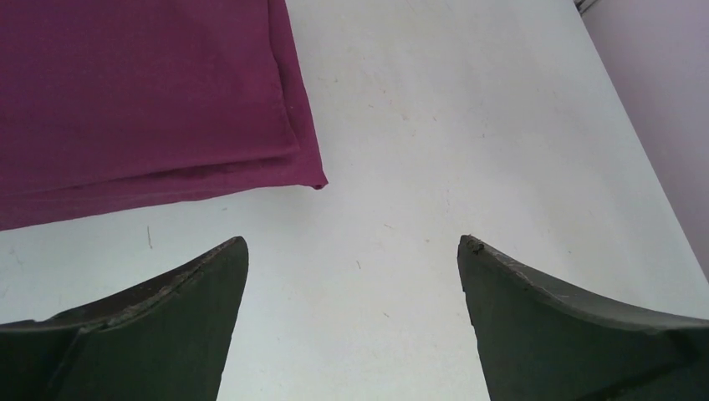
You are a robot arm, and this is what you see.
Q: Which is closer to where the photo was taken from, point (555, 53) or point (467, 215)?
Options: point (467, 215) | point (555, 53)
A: point (467, 215)
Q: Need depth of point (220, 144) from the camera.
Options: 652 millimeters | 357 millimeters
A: 357 millimeters
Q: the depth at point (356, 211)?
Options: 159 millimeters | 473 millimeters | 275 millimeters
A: 473 millimeters
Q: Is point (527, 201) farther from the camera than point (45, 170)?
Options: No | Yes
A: Yes
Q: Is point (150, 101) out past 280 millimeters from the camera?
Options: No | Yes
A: Yes
